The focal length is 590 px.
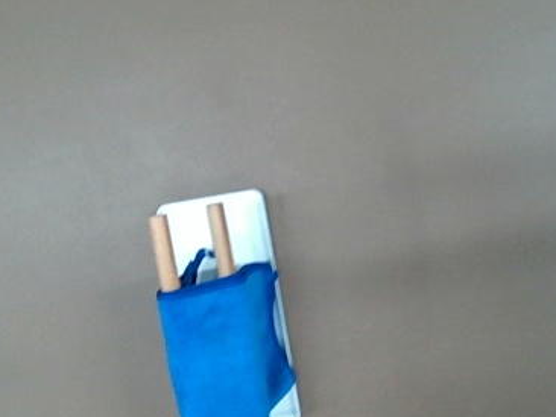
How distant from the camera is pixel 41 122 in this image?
587mm

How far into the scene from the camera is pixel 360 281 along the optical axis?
577 mm

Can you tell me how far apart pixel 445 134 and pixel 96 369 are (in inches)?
16.63

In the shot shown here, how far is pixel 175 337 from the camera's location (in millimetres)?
452

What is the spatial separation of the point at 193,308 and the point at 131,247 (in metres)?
0.163

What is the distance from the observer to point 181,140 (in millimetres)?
579

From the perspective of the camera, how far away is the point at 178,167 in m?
0.581

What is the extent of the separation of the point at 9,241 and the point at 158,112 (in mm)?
206

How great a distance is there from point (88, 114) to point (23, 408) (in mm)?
320

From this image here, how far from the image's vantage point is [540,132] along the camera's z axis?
55.8cm

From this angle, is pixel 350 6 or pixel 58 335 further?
pixel 58 335

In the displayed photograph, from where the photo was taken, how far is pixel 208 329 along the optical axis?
460 millimetres

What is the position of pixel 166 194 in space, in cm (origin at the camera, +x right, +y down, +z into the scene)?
(-11.1, -1.3, 58.4)

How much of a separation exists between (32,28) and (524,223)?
51.3 centimetres

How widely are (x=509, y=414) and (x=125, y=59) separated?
0.515m

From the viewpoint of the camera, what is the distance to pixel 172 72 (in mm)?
575

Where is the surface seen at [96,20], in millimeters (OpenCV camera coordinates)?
(-177, -182, 577)

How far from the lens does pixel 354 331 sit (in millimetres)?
581

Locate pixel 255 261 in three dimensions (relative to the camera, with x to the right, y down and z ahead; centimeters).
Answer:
(-2.2, 5.3, 57.8)

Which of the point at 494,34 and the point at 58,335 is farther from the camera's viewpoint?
the point at 58,335
